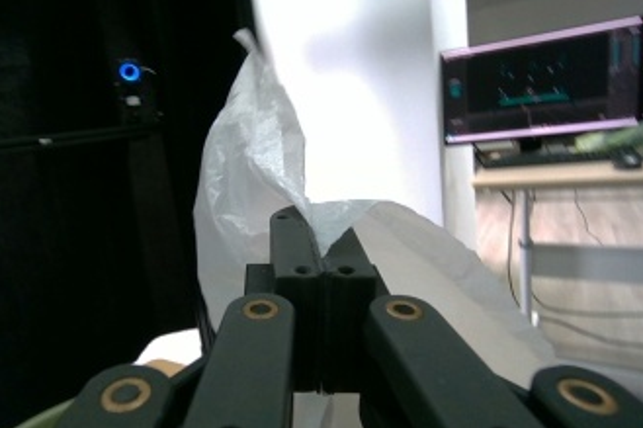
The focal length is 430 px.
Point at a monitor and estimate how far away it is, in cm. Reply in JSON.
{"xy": [544, 85], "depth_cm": 147.3}
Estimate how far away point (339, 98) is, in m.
1.643
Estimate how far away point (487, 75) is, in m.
1.535
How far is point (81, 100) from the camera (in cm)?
133.8
